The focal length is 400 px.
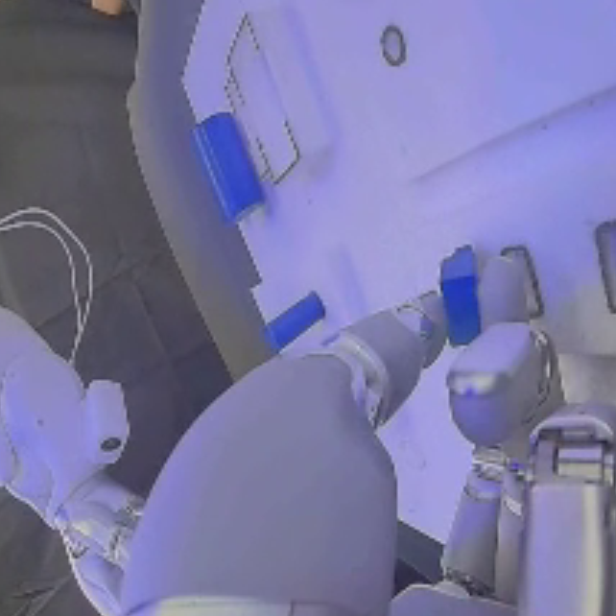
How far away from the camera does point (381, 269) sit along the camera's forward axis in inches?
7.62

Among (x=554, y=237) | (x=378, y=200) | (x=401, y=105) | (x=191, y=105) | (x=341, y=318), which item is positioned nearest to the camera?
(x=554, y=237)

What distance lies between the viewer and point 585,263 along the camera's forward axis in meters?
0.10

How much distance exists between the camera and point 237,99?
0.752 feet

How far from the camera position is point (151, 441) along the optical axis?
1062 mm

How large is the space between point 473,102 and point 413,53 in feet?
0.09

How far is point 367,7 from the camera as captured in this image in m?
0.13

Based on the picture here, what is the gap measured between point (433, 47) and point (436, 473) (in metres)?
0.20

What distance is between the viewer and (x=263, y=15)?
177mm

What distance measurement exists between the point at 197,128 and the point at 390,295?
16.6 centimetres

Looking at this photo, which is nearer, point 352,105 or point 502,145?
point 502,145

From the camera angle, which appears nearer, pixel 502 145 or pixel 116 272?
pixel 502 145

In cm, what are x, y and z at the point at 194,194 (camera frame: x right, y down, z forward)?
(-13.3, -10.4, 44.7)

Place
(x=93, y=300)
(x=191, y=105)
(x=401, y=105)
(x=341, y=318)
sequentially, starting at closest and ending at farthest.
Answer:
(x=401, y=105) → (x=341, y=318) → (x=191, y=105) → (x=93, y=300)

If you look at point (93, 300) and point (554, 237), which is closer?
point (554, 237)

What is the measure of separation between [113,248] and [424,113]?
1.03 meters

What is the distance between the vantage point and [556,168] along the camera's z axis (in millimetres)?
99

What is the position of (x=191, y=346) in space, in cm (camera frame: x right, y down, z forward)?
(-34.4, 8.4, 114.2)

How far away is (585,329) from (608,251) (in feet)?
0.08

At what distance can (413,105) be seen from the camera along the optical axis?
0.436ft

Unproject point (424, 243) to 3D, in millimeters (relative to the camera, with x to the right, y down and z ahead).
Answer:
(48, -23, 159)

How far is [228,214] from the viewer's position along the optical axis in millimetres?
271

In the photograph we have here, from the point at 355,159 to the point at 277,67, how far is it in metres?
0.05
